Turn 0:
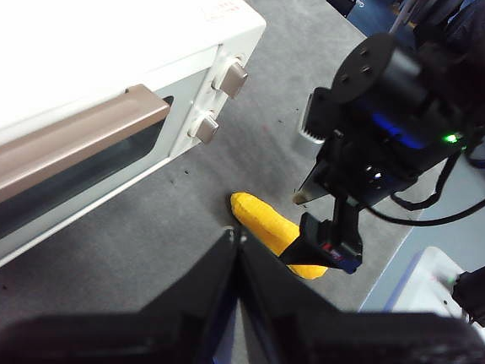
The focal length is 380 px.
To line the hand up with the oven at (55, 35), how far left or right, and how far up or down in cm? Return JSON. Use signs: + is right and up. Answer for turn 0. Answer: {"right_cm": -11.2, "up_cm": 6.1}
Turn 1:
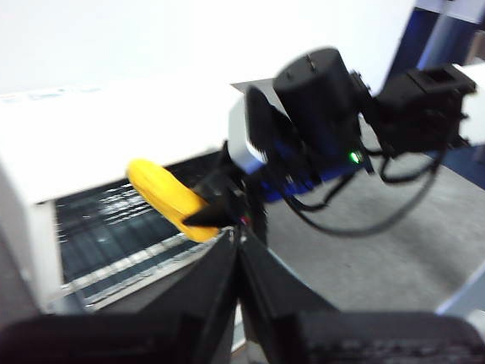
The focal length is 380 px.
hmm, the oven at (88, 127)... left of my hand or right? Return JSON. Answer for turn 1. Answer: {"estimate": "left"}
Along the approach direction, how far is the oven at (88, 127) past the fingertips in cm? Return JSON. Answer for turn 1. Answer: {"estimate_cm": 33.2}
